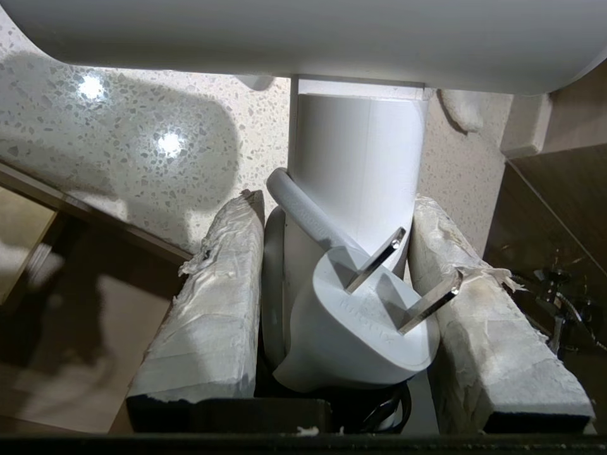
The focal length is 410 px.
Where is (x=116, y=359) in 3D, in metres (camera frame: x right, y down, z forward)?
(-0.348, 0.246, 0.752)

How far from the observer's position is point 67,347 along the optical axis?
0.708m

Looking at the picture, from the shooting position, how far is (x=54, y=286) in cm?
70.1

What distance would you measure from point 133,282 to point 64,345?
0.156 metres

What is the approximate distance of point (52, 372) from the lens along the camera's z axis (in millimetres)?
691

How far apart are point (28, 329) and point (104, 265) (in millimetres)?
156

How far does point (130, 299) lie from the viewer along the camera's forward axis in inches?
30.40

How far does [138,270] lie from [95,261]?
0.078 meters

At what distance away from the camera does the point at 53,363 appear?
69.3 centimetres

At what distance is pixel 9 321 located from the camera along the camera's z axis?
660 millimetres

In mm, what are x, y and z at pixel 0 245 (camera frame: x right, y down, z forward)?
(-502, 30, 667)

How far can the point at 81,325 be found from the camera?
0.723 metres

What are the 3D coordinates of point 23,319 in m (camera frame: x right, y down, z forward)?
(-0.467, 0.154, 0.672)

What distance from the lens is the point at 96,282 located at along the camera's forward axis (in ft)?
2.427

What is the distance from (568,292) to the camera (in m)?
0.730
